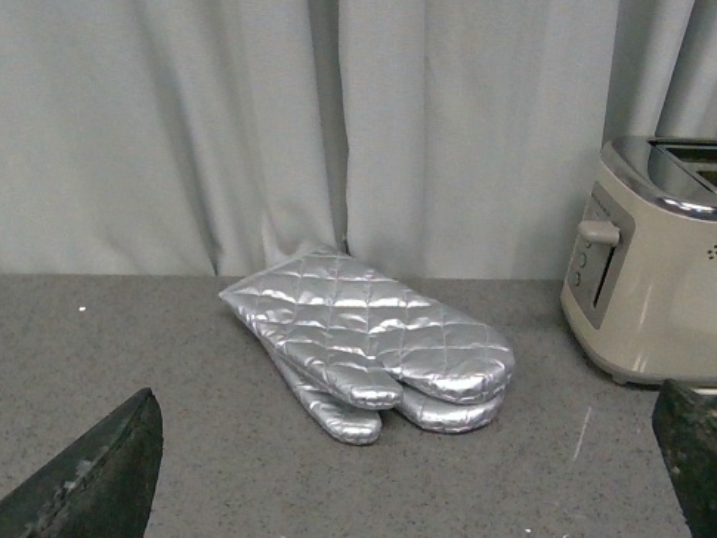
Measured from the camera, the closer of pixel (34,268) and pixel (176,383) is pixel (176,383).
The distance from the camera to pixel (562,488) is 429 millimetres.
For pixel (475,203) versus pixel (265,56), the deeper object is pixel (475,203).
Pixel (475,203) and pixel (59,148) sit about 432 millimetres from each other.
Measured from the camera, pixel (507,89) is 578 millimetres away.
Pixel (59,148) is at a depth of 590 millimetres.
